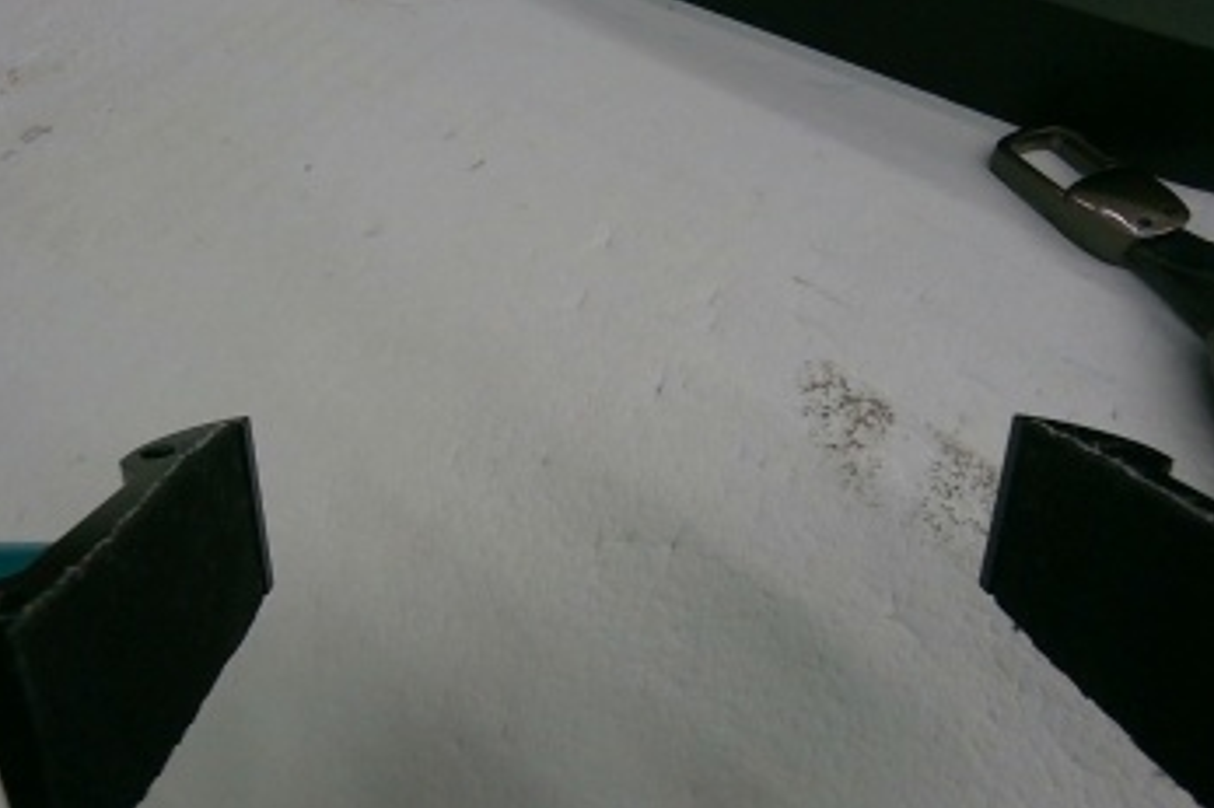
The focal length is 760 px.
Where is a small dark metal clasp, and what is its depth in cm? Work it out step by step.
Pixel: (1117, 208)
Opposite edges: (1004, 136), (1155, 237)
Size in the image = √((1155 - 1004)² + (237 - 136)²) = 182 px
True size ≈ 4.1 cm
Distance from the camera = focal length × true size / size in the image = 760 × 4.1 / 182 = 17.1 cm
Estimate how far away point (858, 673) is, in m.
0.120
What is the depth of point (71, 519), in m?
0.143
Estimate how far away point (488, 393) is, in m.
0.154
